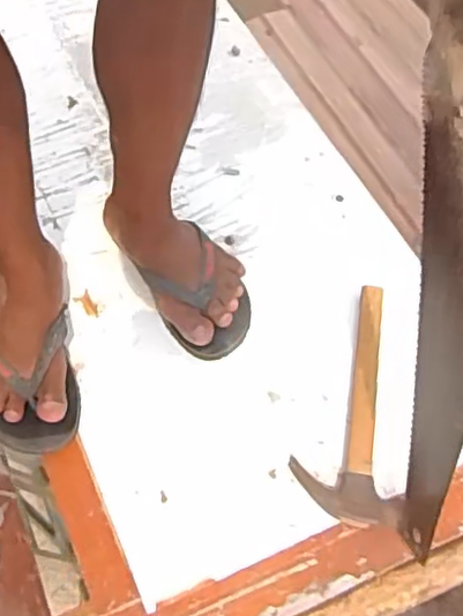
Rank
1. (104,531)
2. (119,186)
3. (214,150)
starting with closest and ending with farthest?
1. (104,531)
2. (119,186)
3. (214,150)

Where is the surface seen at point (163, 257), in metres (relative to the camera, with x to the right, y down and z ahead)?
(-0.073, -0.053, 0.746)

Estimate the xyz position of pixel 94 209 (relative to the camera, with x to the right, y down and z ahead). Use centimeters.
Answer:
(-17.2, -12.4, 87.8)

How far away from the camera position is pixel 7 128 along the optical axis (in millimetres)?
602

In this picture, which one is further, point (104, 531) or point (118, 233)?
point (118, 233)

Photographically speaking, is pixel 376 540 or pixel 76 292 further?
pixel 76 292

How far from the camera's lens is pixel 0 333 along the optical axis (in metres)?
0.72

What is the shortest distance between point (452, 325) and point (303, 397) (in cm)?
27.4

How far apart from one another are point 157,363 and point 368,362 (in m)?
0.23

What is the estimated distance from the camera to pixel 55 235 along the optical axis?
0.85 m

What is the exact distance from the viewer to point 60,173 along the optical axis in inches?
35.37

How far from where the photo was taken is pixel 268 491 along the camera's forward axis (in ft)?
2.35

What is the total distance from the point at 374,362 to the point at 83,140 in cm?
47.0

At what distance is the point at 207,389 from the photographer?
76.9cm

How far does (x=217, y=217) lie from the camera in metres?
0.88

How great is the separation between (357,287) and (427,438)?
10.41 inches

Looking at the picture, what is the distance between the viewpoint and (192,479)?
2.361 ft

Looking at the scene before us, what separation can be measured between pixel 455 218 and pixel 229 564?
39.5 centimetres

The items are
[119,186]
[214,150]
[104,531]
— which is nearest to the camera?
[104,531]

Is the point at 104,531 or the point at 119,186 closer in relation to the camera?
the point at 104,531

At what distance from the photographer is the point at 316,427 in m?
0.74

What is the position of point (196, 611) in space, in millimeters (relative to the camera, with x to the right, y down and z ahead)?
(-33, 276, 660)

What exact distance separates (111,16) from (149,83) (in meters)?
0.06
